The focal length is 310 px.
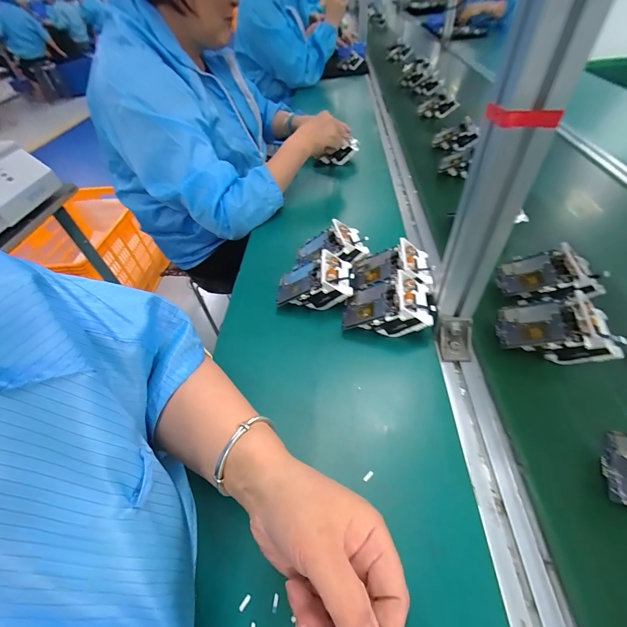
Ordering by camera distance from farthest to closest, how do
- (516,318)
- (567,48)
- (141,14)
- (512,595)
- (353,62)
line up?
(353,62) → (141,14) → (516,318) → (512,595) → (567,48)

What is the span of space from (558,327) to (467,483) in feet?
0.687

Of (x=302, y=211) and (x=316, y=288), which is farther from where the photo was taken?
(x=302, y=211)

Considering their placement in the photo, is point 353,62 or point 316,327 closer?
point 316,327

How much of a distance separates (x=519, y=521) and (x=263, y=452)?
24.3 centimetres

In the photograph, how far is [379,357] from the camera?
0.399m

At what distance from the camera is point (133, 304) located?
26.8 cm

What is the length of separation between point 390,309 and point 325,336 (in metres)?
0.101

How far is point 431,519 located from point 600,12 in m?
0.400

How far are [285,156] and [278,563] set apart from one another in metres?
0.755

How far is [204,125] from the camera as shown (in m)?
0.634

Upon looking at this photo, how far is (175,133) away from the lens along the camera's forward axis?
571mm

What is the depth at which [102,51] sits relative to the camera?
553mm

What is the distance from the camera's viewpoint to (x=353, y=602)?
0.156 metres

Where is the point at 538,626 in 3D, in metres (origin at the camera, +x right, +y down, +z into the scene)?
(0.177, 0.246, 0.241)

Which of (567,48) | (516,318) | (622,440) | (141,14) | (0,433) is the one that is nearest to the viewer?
(0,433)

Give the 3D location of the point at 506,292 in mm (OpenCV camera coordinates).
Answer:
(273, -30, 435)

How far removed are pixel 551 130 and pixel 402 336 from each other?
259mm

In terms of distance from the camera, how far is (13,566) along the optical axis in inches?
5.56

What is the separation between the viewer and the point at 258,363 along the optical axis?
0.442 meters

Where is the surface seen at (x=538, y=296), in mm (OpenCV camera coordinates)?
(303, -22, 413)

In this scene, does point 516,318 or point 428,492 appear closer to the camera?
point 428,492

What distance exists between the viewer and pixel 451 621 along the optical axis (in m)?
0.241
